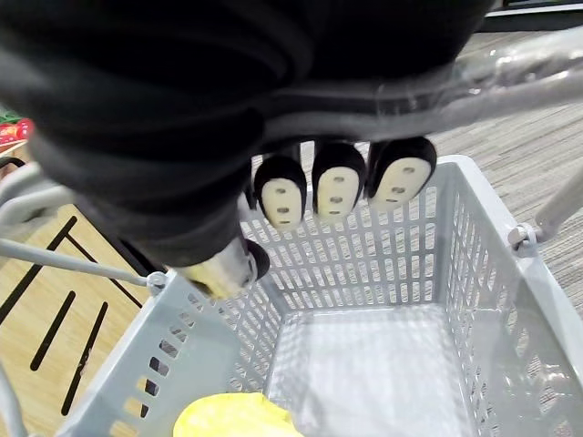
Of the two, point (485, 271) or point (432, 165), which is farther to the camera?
point (485, 271)

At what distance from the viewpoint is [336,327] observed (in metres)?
0.383

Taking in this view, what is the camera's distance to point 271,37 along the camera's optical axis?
49 millimetres

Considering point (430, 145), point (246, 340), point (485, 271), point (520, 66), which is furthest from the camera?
point (246, 340)

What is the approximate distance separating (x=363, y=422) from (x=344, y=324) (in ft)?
0.377

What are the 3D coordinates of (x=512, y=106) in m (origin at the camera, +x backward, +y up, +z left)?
(-0.063, 0.029, -0.053)

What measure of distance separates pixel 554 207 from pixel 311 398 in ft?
1.015

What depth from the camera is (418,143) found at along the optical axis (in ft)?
0.257

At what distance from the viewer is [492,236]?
0.175 m

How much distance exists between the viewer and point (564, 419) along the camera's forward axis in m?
0.109

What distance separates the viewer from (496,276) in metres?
0.175

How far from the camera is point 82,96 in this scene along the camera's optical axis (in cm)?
4.3

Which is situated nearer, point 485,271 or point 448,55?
point 448,55

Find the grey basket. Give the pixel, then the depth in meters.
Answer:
[392,265], 0.324 meters

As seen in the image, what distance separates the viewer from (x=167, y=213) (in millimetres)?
64

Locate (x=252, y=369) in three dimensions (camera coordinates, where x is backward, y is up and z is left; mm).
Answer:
(-330, -168, 38)

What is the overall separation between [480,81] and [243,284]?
0.095m
